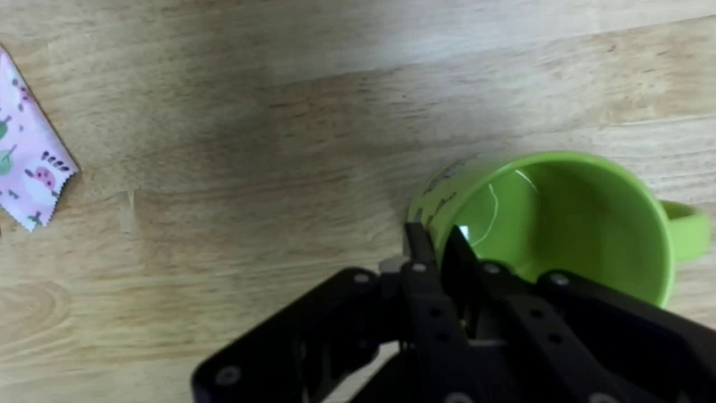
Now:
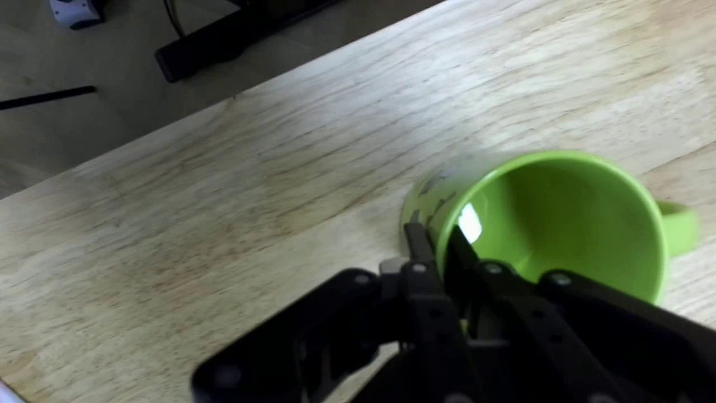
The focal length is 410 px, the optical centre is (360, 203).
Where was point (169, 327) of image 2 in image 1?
[163, 53]
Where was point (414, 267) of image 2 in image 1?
on the gripper
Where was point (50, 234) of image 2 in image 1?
out of view
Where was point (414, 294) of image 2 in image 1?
on the gripper
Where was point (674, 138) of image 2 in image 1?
out of view
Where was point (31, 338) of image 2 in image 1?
[46, 29]
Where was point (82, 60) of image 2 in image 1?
out of view
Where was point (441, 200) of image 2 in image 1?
moved
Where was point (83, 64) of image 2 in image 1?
out of view
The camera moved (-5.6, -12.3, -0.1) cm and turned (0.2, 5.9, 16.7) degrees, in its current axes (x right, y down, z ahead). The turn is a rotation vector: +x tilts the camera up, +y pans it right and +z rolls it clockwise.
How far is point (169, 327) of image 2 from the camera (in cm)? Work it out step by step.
Match in image 1: (163, 53)
Lens distortion: small
Without the rotation = (163, 53) rotated by (-0.2, -5.9, -16.7) degrees = (71, 118)
Parallax in y = 118 - 327 = -209 px
Pixels from centre = 118 - 203 = -85 px
Depth = (focal length × move down - pixels from centre × move ahead) / parallax = (410 × (-12.3) - (-85) × (-0.1)) / (-209) = (-5043 - 8.5) / (-209) = -5051.5 / (-209) = 24.2 cm
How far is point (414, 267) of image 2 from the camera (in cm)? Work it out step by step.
Match in image 1: it moves with the camera, so can't triangulate
Estimated depth ≈ 12.9 cm
